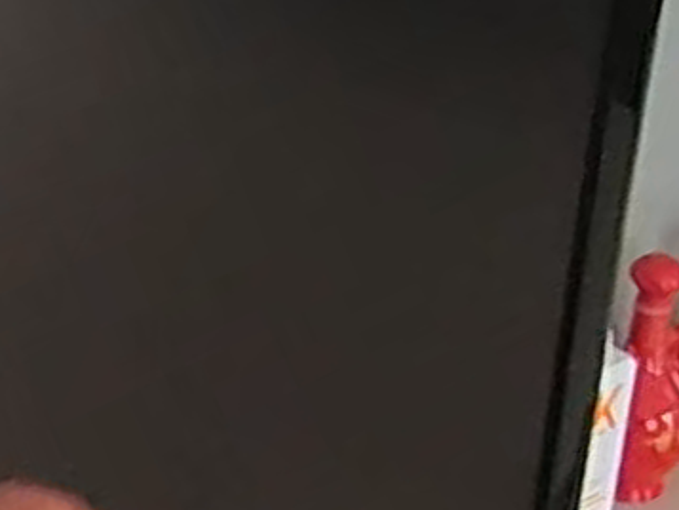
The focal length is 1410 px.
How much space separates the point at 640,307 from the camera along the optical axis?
47.18 inches

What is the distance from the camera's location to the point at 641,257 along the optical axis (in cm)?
122.0

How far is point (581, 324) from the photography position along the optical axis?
820 mm

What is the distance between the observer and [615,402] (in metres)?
1.156

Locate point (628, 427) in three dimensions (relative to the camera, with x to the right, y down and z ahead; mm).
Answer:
(247, 148, 1191)

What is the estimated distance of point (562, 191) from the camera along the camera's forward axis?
800 mm

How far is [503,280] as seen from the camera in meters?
0.878

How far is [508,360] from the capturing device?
0.895 m

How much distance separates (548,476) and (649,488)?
392 millimetres

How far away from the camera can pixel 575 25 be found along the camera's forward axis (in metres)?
0.768

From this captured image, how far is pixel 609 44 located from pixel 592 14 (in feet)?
0.063

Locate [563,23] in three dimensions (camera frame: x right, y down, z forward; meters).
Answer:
(0.125, -0.129, 0.778)

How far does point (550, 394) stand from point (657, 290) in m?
0.356

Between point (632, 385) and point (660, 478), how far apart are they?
0.129m

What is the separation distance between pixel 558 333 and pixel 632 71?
166 mm

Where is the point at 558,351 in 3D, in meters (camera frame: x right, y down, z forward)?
(0.131, 0.057, 0.834)

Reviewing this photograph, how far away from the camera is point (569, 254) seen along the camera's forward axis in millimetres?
803

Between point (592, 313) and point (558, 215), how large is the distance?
2.35 inches
